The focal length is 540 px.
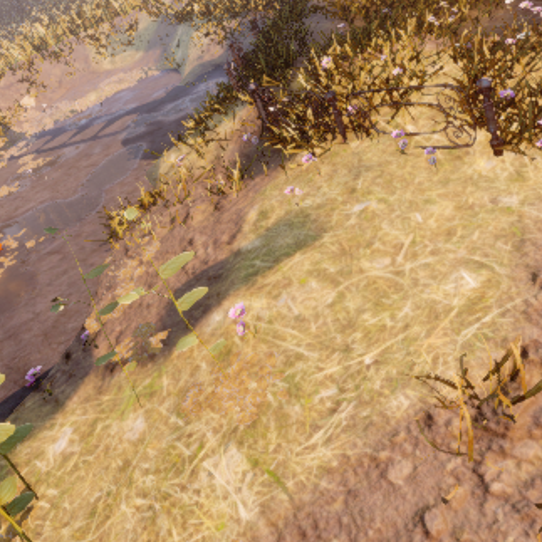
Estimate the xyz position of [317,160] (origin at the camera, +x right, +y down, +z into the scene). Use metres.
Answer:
(0.65, -1.56, 7.27)

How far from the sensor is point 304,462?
3.99 meters

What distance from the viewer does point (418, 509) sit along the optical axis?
3.46m

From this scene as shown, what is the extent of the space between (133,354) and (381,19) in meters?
8.19

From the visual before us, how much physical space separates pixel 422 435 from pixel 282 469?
0.99m

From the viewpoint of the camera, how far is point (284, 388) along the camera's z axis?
14.8 feet

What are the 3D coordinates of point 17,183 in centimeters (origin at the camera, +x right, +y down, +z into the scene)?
(-670, -236, 1389)

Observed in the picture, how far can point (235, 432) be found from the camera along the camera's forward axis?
14.6 ft

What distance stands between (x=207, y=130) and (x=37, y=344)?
4912 mm

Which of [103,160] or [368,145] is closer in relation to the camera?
[368,145]

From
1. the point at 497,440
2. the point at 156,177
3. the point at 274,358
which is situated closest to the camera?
the point at 497,440

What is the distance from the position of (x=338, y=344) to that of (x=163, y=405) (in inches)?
71.0

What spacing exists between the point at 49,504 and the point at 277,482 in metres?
2.29

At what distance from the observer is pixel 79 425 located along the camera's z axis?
566 cm

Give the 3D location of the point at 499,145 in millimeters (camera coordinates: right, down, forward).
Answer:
(2478, -1389, 5722)

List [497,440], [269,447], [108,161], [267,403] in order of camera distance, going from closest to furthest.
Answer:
[497,440], [269,447], [267,403], [108,161]

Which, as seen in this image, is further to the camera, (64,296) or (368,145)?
(64,296)

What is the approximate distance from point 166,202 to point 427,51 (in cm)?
479

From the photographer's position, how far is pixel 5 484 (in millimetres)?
4273

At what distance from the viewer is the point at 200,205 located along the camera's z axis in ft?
27.0

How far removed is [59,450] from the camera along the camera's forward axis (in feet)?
18.0

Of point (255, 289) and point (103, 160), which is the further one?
point (103, 160)

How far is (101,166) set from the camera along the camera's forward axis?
40.7ft
